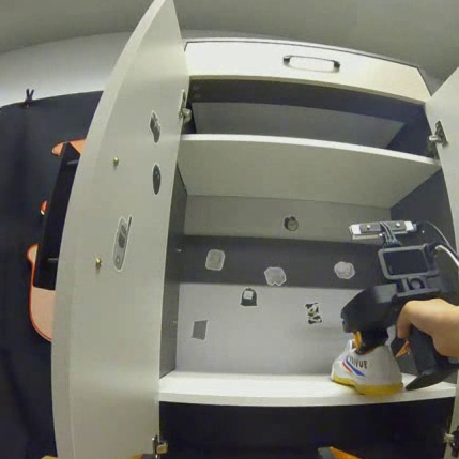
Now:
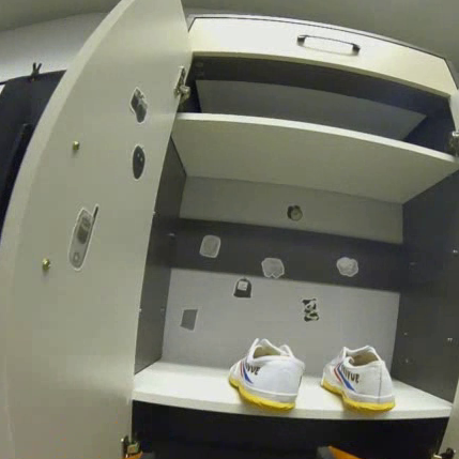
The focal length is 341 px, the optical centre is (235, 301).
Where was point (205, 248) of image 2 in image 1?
[211, 262]
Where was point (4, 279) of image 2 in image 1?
[68, 274]
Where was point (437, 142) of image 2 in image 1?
[416, 148]
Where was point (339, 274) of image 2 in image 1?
[337, 278]
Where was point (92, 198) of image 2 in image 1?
[127, 209]
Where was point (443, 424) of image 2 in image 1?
[450, 403]
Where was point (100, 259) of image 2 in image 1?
[133, 265]
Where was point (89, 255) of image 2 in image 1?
[126, 259]
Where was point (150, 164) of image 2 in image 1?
[164, 181]
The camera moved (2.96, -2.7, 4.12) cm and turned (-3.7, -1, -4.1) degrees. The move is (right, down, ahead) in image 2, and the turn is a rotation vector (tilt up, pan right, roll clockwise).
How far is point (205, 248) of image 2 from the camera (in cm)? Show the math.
Same point in image 1: (211, 262)
Lens distortion: too large to triangulate
Estimated depth ≈ 72.4 cm
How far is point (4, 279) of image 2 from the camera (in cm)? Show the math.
Same point in image 1: (68, 274)
Lens distortion: too large to triangulate
Estimated depth ≈ 16.7 cm
